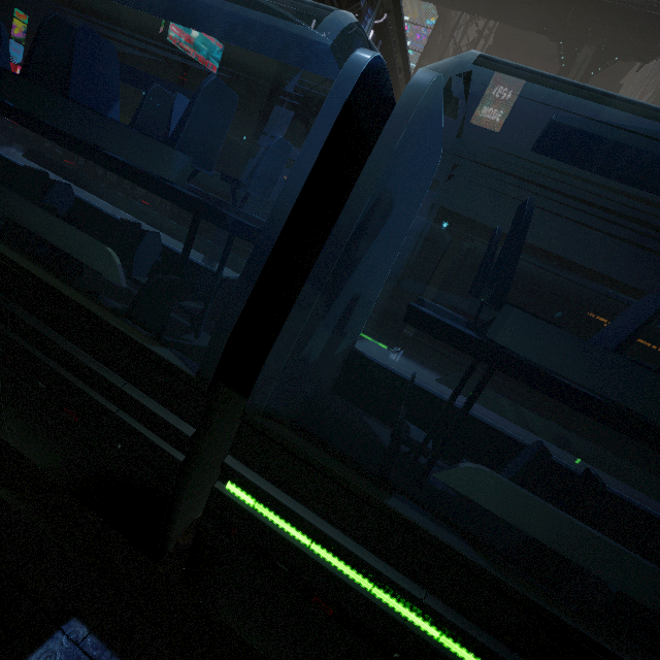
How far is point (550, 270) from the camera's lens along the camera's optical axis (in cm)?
830

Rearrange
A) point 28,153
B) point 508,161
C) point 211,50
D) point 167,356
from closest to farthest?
1. point 167,356
2. point 28,153
3. point 211,50
4. point 508,161

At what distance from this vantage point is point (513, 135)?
31.1 meters

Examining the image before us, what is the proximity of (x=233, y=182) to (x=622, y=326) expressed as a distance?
4486 millimetres

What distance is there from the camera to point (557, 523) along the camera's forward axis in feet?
6.68

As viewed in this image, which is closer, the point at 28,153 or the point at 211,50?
the point at 28,153

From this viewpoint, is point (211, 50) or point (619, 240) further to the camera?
point (619, 240)

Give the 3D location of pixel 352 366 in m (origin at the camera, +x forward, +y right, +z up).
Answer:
(4.82, 0.32, -0.53)

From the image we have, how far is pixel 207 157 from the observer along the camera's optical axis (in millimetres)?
3180

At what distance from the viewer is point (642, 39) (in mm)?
21984

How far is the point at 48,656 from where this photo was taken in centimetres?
242

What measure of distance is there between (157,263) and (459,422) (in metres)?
4.76

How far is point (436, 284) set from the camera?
2489 cm

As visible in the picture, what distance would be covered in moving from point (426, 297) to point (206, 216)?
77.9 feet

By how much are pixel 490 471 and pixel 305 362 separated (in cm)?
152

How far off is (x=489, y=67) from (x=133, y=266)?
39508 mm

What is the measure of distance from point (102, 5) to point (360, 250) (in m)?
23.8

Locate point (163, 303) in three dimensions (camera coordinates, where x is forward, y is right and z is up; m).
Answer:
(3.56, -1.80, 0.28)

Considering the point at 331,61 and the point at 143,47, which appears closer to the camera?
the point at 331,61

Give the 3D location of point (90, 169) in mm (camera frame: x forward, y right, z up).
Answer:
(18062, -13124, 8777)

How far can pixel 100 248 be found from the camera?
9.43 ft

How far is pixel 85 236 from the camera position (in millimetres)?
2912

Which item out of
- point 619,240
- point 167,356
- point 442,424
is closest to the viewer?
point 167,356
